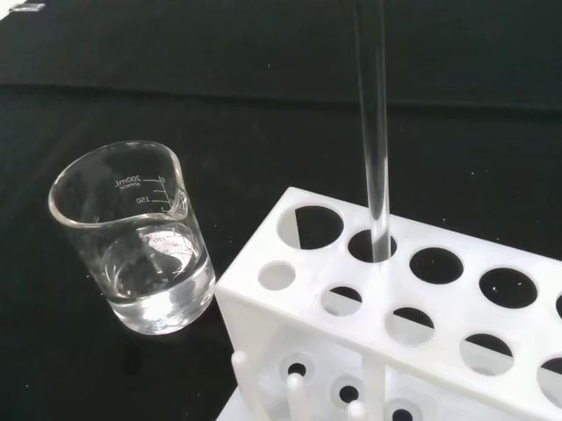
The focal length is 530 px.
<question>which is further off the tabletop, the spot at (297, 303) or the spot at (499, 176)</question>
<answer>The spot at (297, 303)</answer>
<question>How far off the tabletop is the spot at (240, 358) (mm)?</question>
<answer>72 millimetres</answer>
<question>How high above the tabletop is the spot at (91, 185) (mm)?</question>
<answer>83 millimetres</answer>
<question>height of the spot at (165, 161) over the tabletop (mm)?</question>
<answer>93 millimetres</answer>
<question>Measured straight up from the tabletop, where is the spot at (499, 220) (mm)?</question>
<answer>0 millimetres</answer>
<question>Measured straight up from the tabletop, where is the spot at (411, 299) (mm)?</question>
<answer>90 millimetres</answer>
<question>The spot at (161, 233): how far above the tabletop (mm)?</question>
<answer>77 millimetres</answer>
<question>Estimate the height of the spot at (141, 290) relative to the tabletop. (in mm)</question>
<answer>39 millimetres</answer>
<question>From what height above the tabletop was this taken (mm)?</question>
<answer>272 millimetres</answer>
